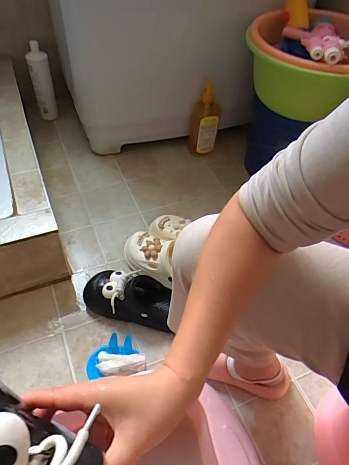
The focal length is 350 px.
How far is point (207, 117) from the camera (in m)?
1.05
